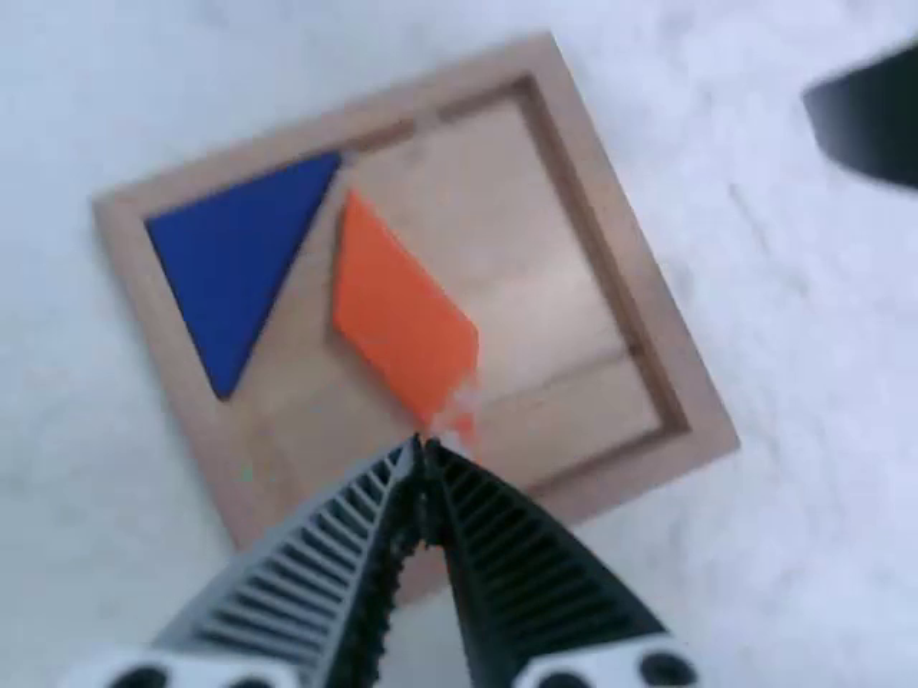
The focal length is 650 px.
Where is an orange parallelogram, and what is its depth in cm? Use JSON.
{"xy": [405, 320], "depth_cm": 14.8}
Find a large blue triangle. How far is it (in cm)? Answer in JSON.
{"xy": [237, 258], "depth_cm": 14.0}
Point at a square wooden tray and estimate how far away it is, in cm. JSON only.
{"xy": [649, 307], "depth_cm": 15.0}
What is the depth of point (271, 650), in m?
0.080
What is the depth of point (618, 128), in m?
0.153
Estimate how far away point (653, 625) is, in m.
0.085
